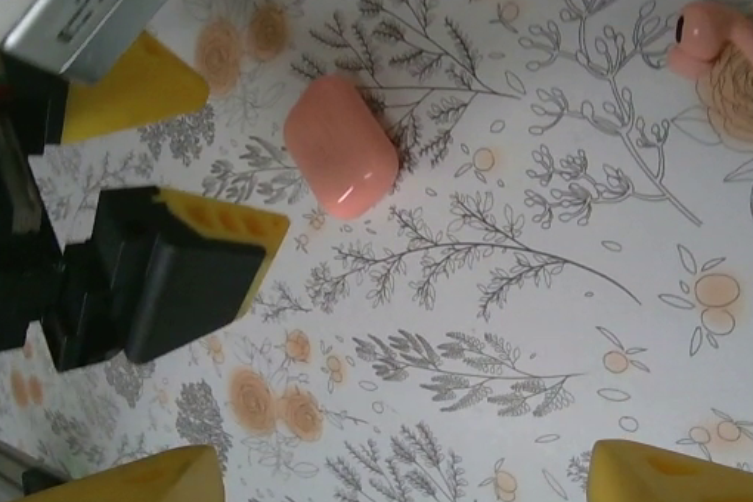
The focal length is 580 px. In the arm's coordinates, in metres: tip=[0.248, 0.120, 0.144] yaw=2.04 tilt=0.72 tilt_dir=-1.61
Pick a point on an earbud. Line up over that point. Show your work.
Earbud: at (707, 24)
Spot straight below the gripper: (635, 314)
Gap right in the picture ≈ 0.021 m
Gap up in the picture ≈ 0.090 m
Picture right, in the arm's axes = (cos(yaw), sin(yaw)) = (cos(2.04), sin(2.04)) = (-0.452, 0.892)
Picture up, in the arm's axes = (-sin(yaw), cos(yaw)) = (-0.892, -0.452)
Move = gap right × picture right + gap up × picture up = 0.021 × (-0.452, 0.892) + 0.090 × (-0.892, -0.452) = (-0.090, -0.022) m
Goal = tip + move = (0.248, 0.120) + (-0.090, -0.022) = (0.158, 0.098) m
Length of the move = √((-0.090)² + (-0.022)²) = 0.093 m
Lined up already (within 0.02 m)? 0.093 ≥ 0.02, so no
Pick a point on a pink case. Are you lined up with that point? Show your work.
Pink case: at (343, 152)
Spot straight below the gripper: (635, 314)
Gap right in the picture ≈ -0.113 m
Gap up in the picture ≈ 0.060 m
Picture right, in the arm's axes = (cos(yaw), sin(yaw)) = (cos(2.04), sin(2.04)) = (-0.452, 0.892)
Picture up, in the arm's axes = (-sin(yaw), cos(yaw)) = (-0.892, -0.452)
Move = gap right × picture right + gap up × picture up = -0.113 × (-0.452, 0.892) + 0.060 × (-0.892, -0.452) = (-0.002, -0.128) m
Goal = tip + move = (0.248, 0.120) + (-0.002, -0.128) = (0.246, -0.008) m
Length of the move = √((-0.002)² + (-0.128)²) = 0.128 m
Lined up (within 0.02 m)? 0.128 ≥ 0.02, so no
